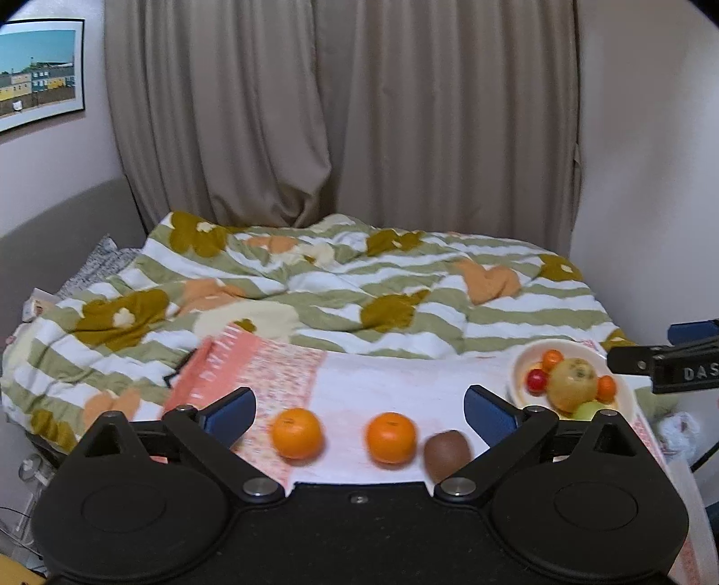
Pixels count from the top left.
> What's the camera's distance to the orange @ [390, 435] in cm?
Approximately 32.6 centimeters
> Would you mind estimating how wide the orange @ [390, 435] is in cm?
Approximately 5.3 centimeters
